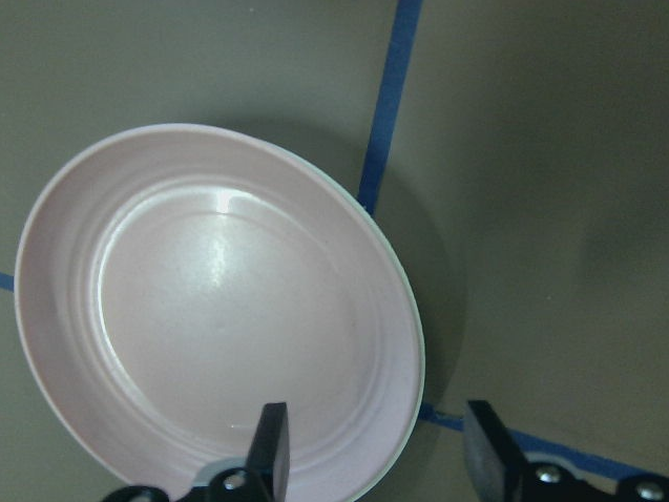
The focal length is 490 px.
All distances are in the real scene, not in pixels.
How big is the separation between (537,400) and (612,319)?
5.1 centimetres

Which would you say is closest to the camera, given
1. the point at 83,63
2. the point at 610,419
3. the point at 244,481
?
the point at 244,481

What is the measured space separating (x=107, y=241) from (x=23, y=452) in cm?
18.6

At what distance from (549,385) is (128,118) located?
0.24 meters

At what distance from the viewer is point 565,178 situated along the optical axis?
0.20 m

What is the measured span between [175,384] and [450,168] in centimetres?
18.7

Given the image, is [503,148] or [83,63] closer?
[503,148]

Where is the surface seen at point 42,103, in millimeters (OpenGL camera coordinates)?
(-158, 80, -263)

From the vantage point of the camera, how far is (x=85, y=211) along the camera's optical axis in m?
0.24

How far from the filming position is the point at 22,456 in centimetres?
33.0

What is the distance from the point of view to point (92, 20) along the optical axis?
0.24 metres

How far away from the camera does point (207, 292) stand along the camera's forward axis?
0.25 m

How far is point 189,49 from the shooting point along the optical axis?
0.23 m

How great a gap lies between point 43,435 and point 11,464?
0.04m

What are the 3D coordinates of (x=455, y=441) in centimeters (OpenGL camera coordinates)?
(6.0, -9.6, -24.3)

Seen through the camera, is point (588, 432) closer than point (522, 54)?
No

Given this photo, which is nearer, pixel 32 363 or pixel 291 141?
pixel 291 141

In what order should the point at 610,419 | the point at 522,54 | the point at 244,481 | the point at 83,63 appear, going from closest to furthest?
1. the point at 244,481
2. the point at 522,54
3. the point at 610,419
4. the point at 83,63

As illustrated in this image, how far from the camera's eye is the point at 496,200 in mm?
212

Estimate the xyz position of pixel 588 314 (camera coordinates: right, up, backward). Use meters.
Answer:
(0.112, -0.028, -0.213)

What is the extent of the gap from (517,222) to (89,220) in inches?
8.05

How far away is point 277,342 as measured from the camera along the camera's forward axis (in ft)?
0.82

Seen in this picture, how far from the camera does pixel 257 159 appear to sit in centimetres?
21.1
